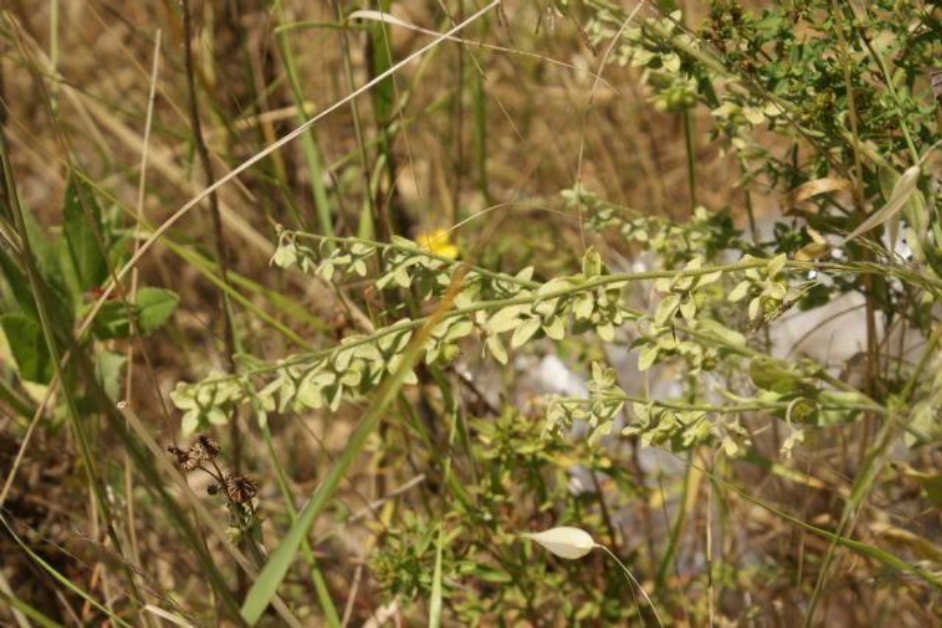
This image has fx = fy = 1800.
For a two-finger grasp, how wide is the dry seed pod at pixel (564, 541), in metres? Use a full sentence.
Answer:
The dry seed pod at pixel (564, 541) has a width of 0.008 meters.
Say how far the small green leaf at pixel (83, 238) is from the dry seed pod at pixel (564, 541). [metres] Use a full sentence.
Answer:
The dry seed pod at pixel (564, 541) lies at a distance from the small green leaf at pixel (83, 238) of about 0.208 meters.
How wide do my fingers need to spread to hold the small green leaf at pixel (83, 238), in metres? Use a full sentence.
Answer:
The true width of the small green leaf at pixel (83, 238) is 0.012 meters.
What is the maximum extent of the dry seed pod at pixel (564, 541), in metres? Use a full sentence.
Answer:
The physical length of the dry seed pod at pixel (564, 541) comes to roughly 0.018 meters.
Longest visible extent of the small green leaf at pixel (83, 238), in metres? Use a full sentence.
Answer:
Along its longest axis, the small green leaf at pixel (83, 238) measures 0.035 meters.
